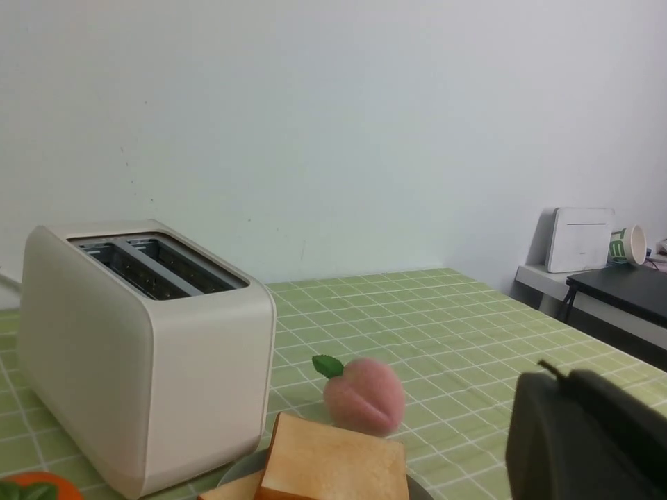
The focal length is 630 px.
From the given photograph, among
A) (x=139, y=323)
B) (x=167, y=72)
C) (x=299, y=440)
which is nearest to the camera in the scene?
(x=139, y=323)

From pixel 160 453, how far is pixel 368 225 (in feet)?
2.198

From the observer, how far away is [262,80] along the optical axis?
2.739 feet

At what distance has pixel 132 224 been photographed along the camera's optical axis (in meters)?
0.589

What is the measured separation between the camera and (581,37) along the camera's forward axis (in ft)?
3.935

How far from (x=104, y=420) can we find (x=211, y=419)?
0.255ft

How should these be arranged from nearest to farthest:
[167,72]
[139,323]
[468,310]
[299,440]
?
[139,323]
[299,440]
[167,72]
[468,310]

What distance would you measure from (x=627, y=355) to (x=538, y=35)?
22.41 inches

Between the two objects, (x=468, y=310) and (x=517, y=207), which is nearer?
(x=468, y=310)

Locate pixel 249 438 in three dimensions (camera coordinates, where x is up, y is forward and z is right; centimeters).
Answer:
(-15.5, 51.0, -6.9)

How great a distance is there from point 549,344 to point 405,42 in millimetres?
502

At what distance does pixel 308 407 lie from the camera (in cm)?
64.8

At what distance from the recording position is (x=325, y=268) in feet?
3.420

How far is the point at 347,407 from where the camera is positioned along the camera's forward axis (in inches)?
22.40

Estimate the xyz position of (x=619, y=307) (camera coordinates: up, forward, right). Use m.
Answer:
(-0.111, 1.222, 0.545)

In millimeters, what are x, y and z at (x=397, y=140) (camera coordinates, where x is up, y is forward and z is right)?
(178, 1027, 103)

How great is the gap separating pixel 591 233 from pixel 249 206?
890 millimetres

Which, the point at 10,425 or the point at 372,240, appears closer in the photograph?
the point at 10,425

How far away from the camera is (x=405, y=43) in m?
0.957

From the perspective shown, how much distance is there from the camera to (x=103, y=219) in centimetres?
77.8

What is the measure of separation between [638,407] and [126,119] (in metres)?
0.732

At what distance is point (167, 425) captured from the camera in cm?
44.7

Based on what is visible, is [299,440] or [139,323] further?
[299,440]
